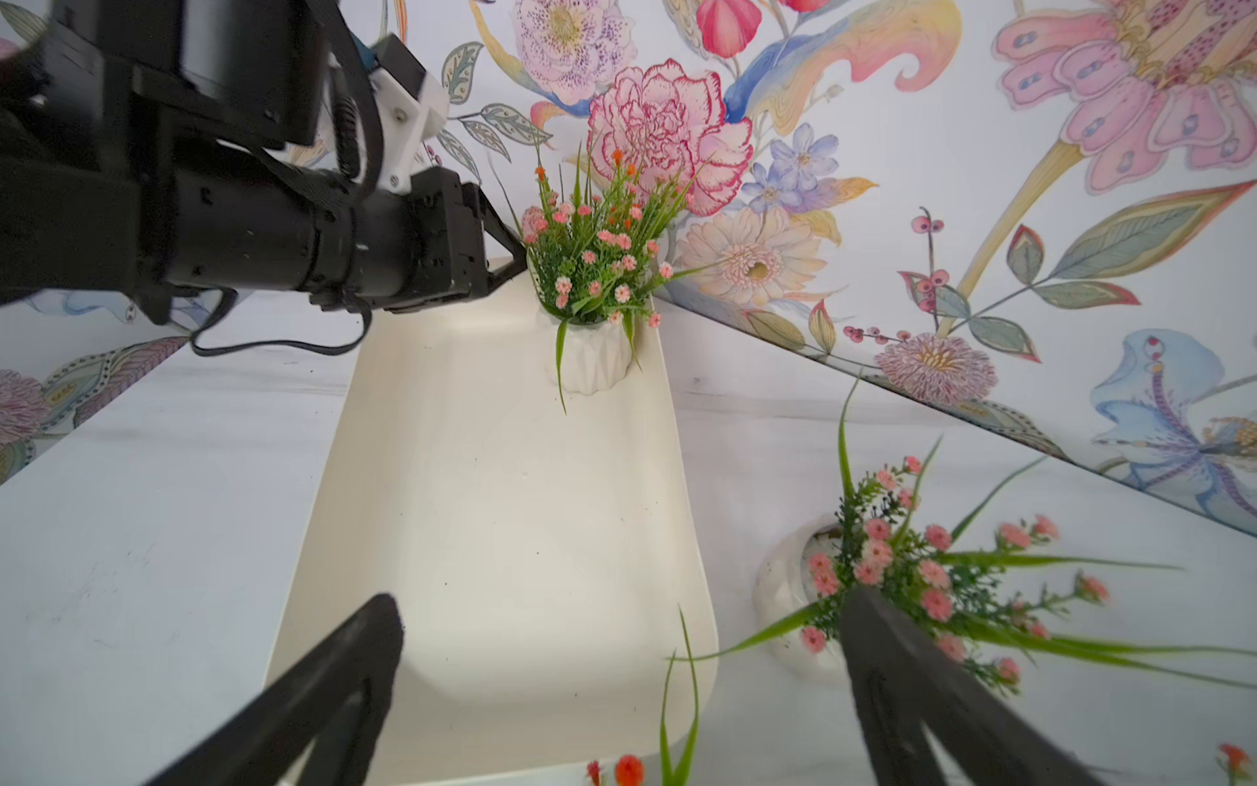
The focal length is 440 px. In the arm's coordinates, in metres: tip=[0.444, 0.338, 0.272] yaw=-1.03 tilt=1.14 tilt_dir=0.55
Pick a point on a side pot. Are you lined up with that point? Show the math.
Side pot: pixel (789, 591)
Where the gripper would land if it went straight down: (623, 713)
Error right in the picture ≈ 0.104 m
Error up in the picture ≈ 0.054 m
Picture right, in the arm's axes = (cos(yaw), sin(yaw)) = (cos(-1.03), sin(-1.03)) = (0.515, -0.857)
Picture up, in the arm's axes = (-sin(yaw), cos(yaw)) = (0.857, 0.515)
Move = error right × picture right + error up × picture up = 0.104 × (0.515, -0.857) + 0.054 × (0.857, 0.515) = (0.100, -0.061) m
Goal = tip + move = (0.444, 0.338) + (0.100, -0.061) = (0.544, 0.277) m
Distance to move = √(0.100² + (-0.061)²) = 0.117 m
Lined up (within 0.02 m)? 0.117 ≥ 0.02, so no
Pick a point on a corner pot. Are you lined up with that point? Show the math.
Corner pot: pixel (588, 354)
Where the gripper would land if it went straight down: (623, 713)
Error right in the picture ≈ -0.029 m
Error up in the picture ≈ 0.230 m
Picture right, in the arm's axes = (cos(yaw), sin(yaw)) = (cos(-1.03), sin(-1.03)) = (0.515, -0.857)
Picture up, in the arm's axes = (-sin(yaw), cos(yaw)) = (0.857, 0.515)
Move = error right × picture right + error up × picture up = -0.029 × (0.515, -0.857) + 0.230 × (0.857, 0.515) = (0.182, 0.143) m
Goal = tip + move = (0.444, 0.338) + (0.182, 0.143) = (0.626, 0.481) m
Distance to move = √(0.182² + 0.143²) = 0.231 m
Lined up (within 0.02 m)? 0.231 ≥ 0.02, so no
